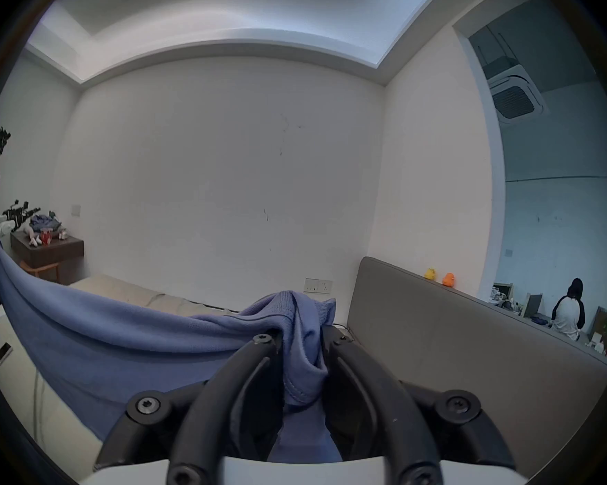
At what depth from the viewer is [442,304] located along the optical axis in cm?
50.1

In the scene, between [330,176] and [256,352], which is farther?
[330,176]

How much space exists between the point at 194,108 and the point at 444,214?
1593 millimetres

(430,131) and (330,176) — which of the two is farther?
(330,176)

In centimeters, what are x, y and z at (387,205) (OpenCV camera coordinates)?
(49.6, -21.9, 107.2)

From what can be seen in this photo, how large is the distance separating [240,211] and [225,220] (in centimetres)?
10.7

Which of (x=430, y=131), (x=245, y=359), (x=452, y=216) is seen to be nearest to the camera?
(x=245, y=359)

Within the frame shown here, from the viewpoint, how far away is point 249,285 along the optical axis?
3.806 feet

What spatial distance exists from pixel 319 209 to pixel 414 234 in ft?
1.89

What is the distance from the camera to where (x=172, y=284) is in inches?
43.12

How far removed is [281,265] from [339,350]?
1111 millimetres

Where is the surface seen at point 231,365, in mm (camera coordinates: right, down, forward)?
(-30, 51, 67)

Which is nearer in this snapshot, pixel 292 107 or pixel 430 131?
pixel 430 131

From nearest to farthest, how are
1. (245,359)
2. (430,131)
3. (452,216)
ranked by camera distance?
(245,359) → (452,216) → (430,131)

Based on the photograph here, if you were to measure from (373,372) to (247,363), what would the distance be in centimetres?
5.1

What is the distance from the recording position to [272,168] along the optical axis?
1.12 m

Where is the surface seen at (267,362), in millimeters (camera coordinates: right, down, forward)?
(-15, 52, 73)

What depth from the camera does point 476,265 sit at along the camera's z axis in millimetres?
449

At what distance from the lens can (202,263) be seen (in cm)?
111.3

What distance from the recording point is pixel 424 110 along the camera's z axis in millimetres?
742

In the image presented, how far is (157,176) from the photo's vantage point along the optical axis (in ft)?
3.37

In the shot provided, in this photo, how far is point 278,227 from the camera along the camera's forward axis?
1157 millimetres

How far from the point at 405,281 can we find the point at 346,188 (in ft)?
2.27
